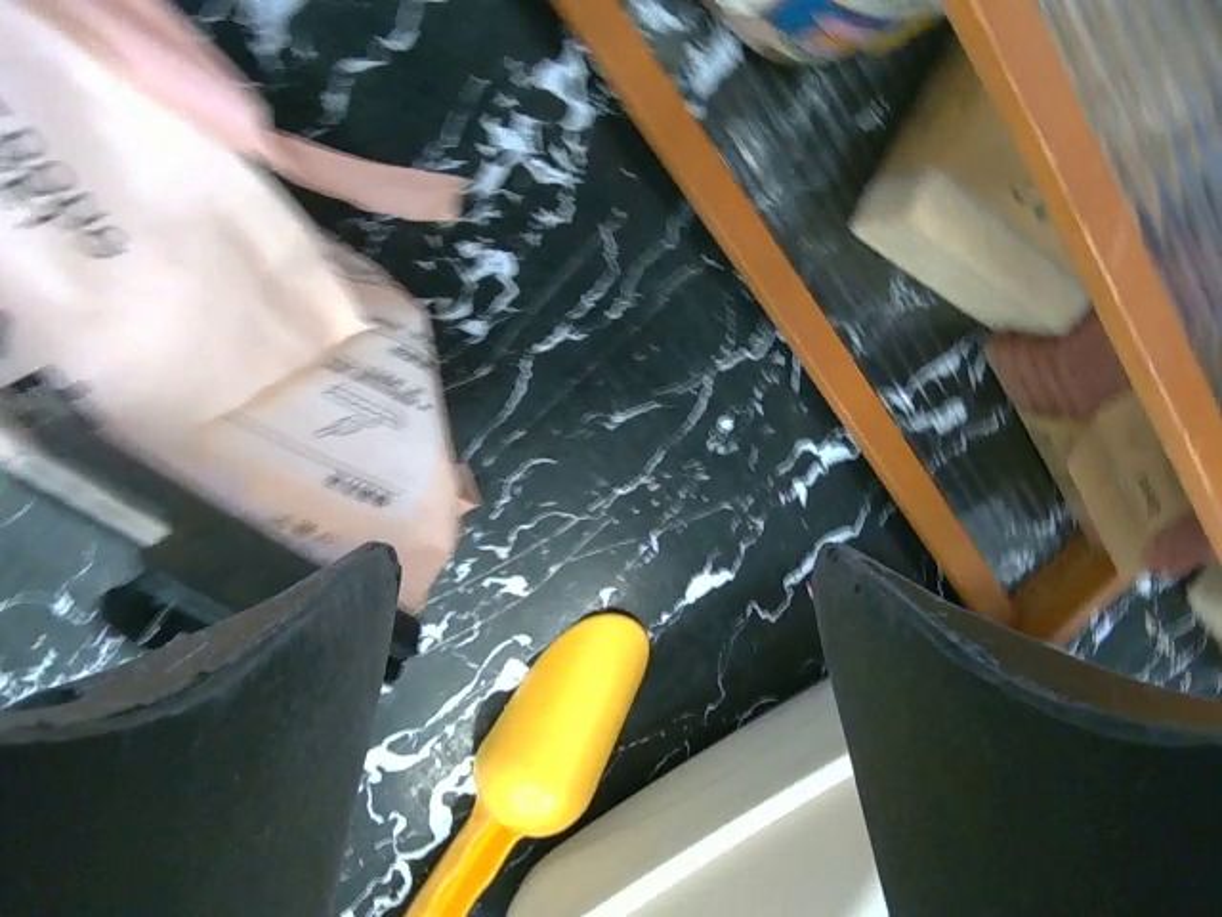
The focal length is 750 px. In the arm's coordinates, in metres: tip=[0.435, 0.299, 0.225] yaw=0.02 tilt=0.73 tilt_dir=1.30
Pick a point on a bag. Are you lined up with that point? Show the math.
Bag: at (172, 285)
Spot straight below the gripper: (504, 434)
Gap right in the image: about -0.098 m
Gap up in the image: about 0.059 m
Image right, in the arm's axes = (cos(yaw), sin(yaw)) = (cos(0.02), sin(0.02)) = (1.000, 0.020)
Image up, in the arm's axes = (-sin(yaw), cos(yaw)) = (-0.020, 1.000)
Move = gap right * image right + gap up * image up = -0.098 * (1.000, 0.020) + 0.059 * (-0.020, 1.000) = (-0.099, 0.057) m
Goal = tip + move = (0.435, 0.299) + (-0.099, 0.057) = (0.336, 0.356) m
Length of the move = sqrt((-0.099)^2 + 0.057^2) = 0.114 m
Lined up (within 0.02 m)? 0.114 >= 0.02, so no
